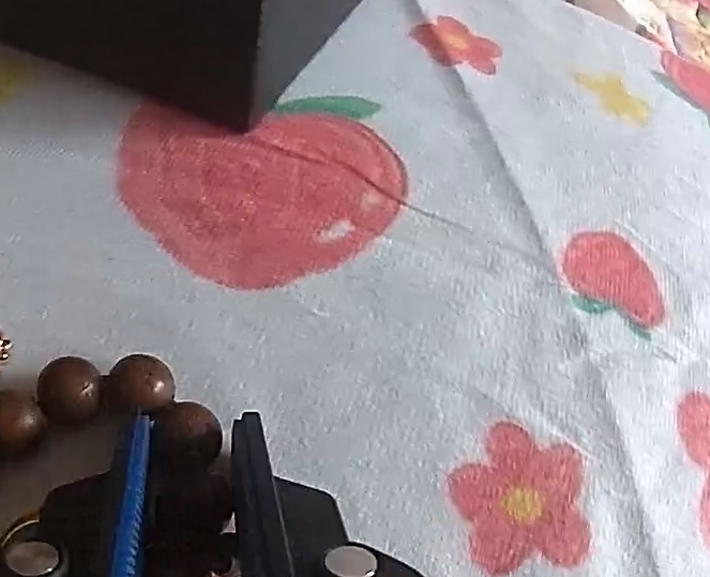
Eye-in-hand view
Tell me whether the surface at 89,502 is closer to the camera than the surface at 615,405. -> Yes
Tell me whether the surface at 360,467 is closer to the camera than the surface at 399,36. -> Yes
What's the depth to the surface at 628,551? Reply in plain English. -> From the lens, the surface at 628,551 is about 13.3 centimeters away.
